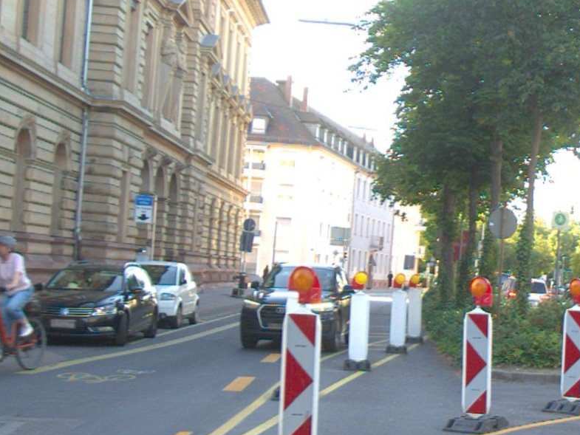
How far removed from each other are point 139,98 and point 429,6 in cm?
2091

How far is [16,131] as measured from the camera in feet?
100

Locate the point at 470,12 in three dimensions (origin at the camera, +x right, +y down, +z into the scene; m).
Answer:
(2.88, -3.14, 19.10)

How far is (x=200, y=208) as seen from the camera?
175 feet

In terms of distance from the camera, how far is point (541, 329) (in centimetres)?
1957

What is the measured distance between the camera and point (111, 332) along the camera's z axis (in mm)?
22105

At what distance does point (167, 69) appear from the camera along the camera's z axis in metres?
44.3

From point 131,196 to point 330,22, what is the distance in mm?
8835

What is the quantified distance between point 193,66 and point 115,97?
1392cm

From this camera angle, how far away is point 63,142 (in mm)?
34637

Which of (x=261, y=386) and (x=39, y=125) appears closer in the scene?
(x=261, y=386)

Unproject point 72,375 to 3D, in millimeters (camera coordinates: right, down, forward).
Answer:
(-2873, 2024, 16435)

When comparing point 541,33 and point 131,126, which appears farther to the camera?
point 131,126

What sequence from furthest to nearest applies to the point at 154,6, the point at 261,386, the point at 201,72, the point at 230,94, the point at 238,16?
1. the point at 238,16
2. the point at 230,94
3. the point at 201,72
4. the point at 154,6
5. the point at 261,386

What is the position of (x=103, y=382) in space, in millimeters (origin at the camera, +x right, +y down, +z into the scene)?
(-2321, 1997, 15438)

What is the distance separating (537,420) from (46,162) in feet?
74.7

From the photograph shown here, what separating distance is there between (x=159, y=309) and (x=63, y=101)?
10.5m

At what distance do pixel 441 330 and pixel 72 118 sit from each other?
13.2m

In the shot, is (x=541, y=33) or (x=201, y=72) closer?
(x=541, y=33)

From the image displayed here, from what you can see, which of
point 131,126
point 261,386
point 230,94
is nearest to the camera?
point 261,386

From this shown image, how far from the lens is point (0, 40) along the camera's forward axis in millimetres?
28776

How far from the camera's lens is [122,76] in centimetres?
3773

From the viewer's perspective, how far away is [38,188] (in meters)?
32.7
